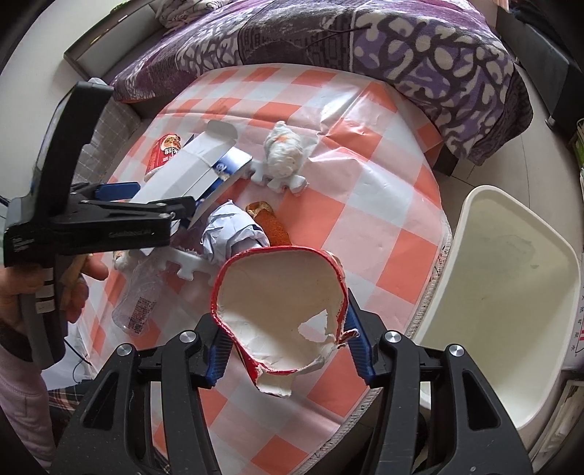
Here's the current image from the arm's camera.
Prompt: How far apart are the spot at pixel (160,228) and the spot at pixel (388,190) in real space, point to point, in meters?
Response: approximately 0.194 m

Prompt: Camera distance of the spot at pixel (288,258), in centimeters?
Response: approximately 9.9 cm

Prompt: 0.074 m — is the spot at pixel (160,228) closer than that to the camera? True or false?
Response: false

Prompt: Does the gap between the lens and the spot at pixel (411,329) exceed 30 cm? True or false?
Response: false

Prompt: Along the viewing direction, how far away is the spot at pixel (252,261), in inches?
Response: approximately 3.9 in

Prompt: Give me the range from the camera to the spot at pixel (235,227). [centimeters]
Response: approximately 16.9 cm

